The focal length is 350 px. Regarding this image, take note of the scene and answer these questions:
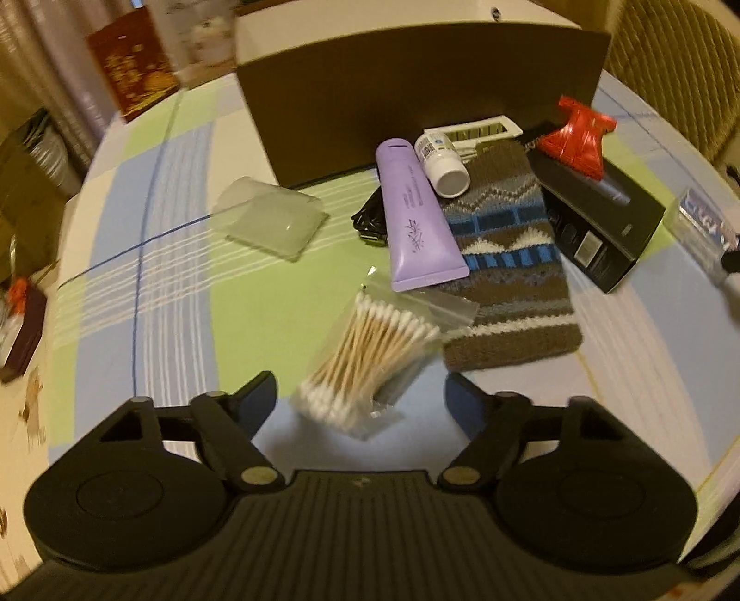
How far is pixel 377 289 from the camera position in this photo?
8.13 inches

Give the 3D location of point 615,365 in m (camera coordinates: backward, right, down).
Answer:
(-0.172, 0.162, 0.046)

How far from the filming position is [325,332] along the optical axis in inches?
8.34

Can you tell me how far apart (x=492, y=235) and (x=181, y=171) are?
0.311 metres

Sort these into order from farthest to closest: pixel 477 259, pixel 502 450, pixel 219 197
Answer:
pixel 219 197
pixel 477 259
pixel 502 450

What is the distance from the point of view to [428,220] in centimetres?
20.3

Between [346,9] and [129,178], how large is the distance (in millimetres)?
342

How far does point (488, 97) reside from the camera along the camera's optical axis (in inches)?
9.63

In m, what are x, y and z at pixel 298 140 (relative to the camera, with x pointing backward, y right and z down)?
(-0.238, -0.047, -0.115)

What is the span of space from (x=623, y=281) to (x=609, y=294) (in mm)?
21

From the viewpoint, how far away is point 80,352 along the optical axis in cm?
22.3

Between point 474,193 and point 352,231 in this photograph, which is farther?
point 352,231

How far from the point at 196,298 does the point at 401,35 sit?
237mm

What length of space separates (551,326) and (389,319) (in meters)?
0.093

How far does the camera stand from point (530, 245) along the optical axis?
0.635 ft

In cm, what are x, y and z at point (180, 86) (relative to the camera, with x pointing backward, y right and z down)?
(-42.8, -29.3, -33.5)

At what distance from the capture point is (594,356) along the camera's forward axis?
17.8 centimetres

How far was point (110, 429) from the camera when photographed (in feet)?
0.223

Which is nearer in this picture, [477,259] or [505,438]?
[505,438]

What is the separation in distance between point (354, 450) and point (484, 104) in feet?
0.919

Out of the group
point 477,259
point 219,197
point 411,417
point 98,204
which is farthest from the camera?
point 98,204

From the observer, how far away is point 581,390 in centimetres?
17.0
